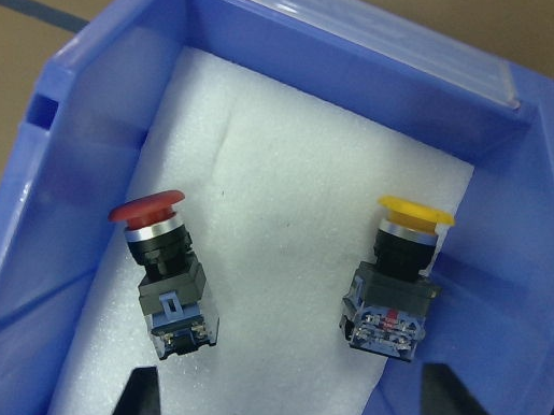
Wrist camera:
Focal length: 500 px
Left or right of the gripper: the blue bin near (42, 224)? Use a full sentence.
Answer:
For alignment with the blue bin near (42, 224), the direction of travel is left.
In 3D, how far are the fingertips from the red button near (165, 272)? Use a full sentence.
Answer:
Distance from the claw tips to the red button near (165, 272) is estimated at 10.1 cm.
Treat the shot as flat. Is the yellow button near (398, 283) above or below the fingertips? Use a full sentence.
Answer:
The yellow button near (398, 283) appears above the fingertips in the shot.
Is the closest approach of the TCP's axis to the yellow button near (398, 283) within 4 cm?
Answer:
No
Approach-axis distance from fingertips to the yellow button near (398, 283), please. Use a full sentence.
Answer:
Only counting the approach direction, the yellow button near (398, 283) is forward of the fingertip plane by 8.6 cm.
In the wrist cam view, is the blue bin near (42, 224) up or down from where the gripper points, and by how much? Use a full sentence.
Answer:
To line the gripper up with the blue bin near (42, 224) in its own frame, it must move 4.7 cm up.
